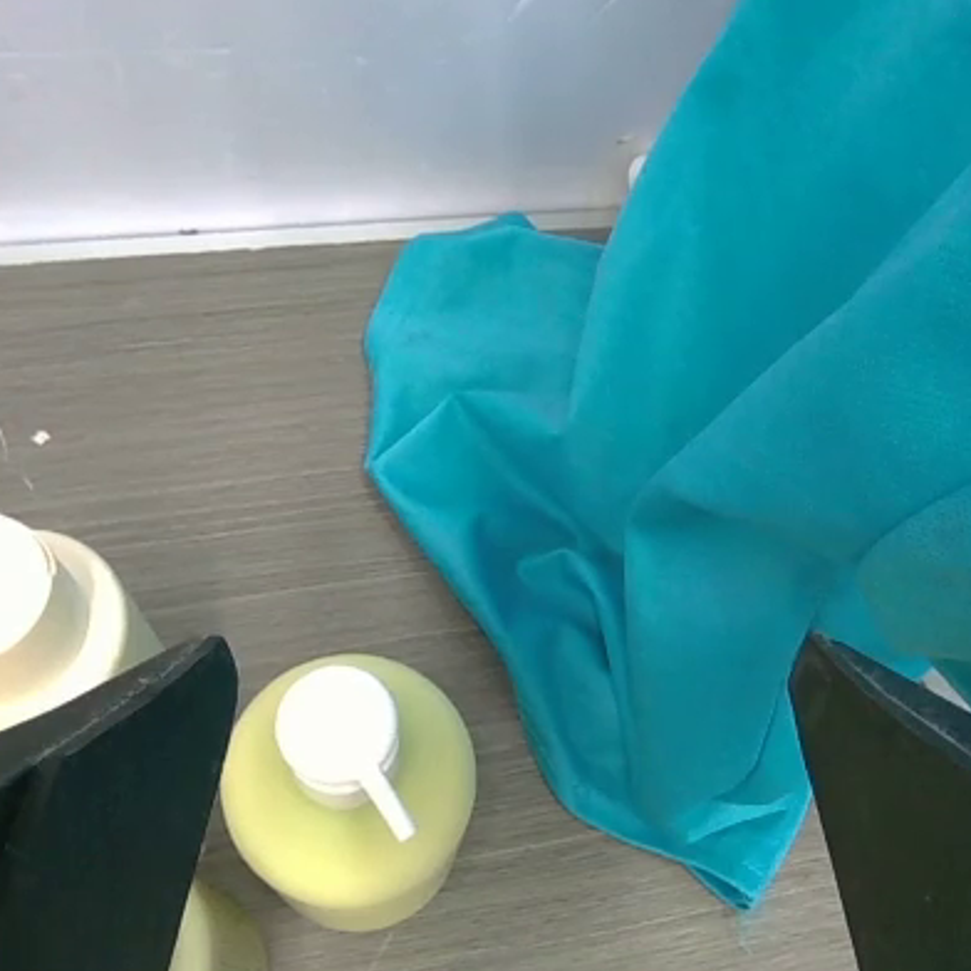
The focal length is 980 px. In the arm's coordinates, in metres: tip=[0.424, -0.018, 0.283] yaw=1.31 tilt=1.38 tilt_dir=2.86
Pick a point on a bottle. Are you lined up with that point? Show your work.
Bottle: at (348, 791)
Where the gripper would land if it went straight down: (454, 866)
Gap right in the picture ≈ -0.030 m
Gap up in the picture ≈ 0.008 m
Picture right, in the arm's axes = (cos(yaw), sin(yaw)) = (cos(1.31), sin(1.31)) = (0.258, 0.966)
Picture up, in the arm's axes = (-sin(yaw), cos(yaw)) = (-0.966, 0.258)
Move = gap right * picture right + gap up * picture up = -0.030 * (0.258, 0.966) + 0.008 * (-0.966, 0.258) = (-0.015, -0.027) m
New position = tip + move = (0.424, -0.018) + (-0.015, -0.027) = (0.409, -0.045) m
Distance to move = sqrt((-0.015)^2 + (-0.027)^2) = 0.031 m
Lined up (within 0.02 m)? 0.031 >= 0.02, so no
